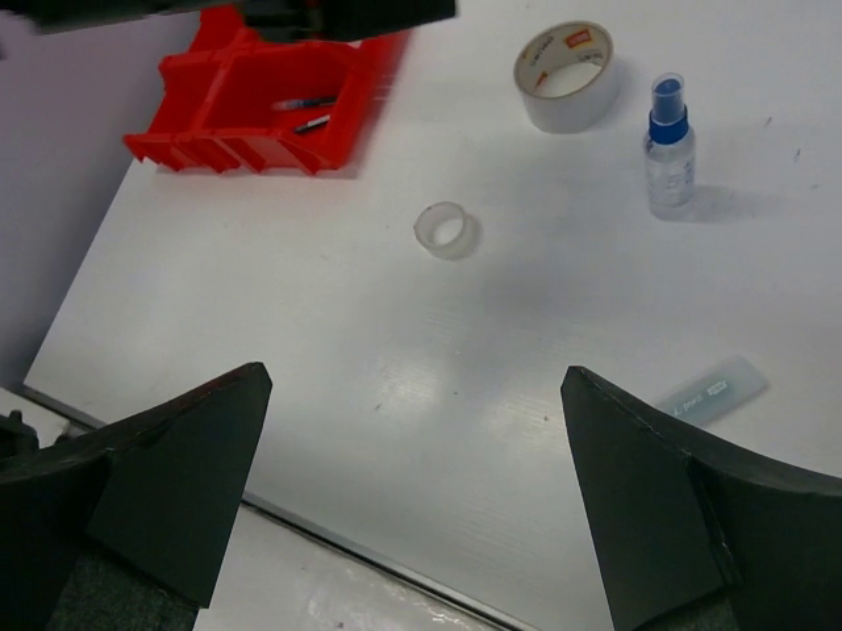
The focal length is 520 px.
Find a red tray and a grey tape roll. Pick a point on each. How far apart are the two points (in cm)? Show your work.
Red tray: at (215, 121), depth ≈ 58.9 cm
Grey tape roll: at (566, 45), depth ≈ 46.8 cm
Difference across the image ≈ 37.3 cm
Depth difference = 58.9 − 46.8 = 12.1 cm
Straight-line distance = √(difference across the image² + depth difference²) = √(37.3² + 12.1²) = 39.2 cm
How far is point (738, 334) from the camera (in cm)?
35.0
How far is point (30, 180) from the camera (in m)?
0.700
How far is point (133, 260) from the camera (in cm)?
67.7
